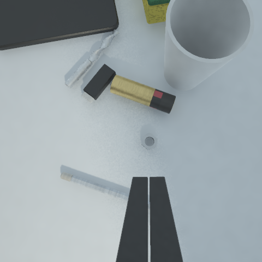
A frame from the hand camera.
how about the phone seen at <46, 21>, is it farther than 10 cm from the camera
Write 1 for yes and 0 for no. 1
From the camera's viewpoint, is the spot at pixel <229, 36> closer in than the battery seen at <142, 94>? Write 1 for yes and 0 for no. 1
